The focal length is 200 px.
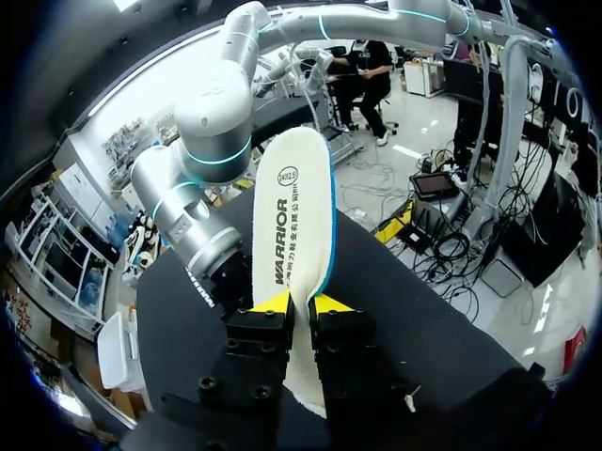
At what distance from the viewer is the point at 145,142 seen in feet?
10.184

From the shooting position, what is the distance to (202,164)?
9.80 inches

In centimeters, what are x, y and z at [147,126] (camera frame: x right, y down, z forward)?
(-337.9, -205.3, 296.5)

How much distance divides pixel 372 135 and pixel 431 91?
214.6 cm

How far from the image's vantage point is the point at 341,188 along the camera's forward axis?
1.648 meters

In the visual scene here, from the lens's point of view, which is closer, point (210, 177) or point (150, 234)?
point (210, 177)

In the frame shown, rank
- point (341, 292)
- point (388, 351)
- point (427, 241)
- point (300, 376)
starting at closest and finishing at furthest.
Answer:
point (300, 376), point (388, 351), point (341, 292), point (427, 241)

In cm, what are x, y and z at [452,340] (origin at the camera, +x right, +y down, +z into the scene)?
(23.4, 18.7, 19.9)

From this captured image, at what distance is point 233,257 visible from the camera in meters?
0.261

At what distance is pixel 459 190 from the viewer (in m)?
0.833

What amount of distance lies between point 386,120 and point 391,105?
65.9 cm

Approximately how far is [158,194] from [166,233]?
59mm

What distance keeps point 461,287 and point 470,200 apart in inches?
20.31

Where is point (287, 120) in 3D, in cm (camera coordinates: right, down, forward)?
(-9.6, -62.7, 113.4)

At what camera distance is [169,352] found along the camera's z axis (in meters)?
0.318

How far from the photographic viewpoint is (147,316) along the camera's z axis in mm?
409

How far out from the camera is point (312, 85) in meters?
1.480

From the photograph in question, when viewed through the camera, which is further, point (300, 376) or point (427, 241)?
point (427, 241)

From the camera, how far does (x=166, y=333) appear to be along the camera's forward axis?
358mm

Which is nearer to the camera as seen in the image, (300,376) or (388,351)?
(300,376)

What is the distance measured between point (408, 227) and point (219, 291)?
111.4cm

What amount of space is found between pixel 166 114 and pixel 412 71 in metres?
4.995

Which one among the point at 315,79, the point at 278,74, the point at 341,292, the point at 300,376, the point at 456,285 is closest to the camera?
the point at 300,376
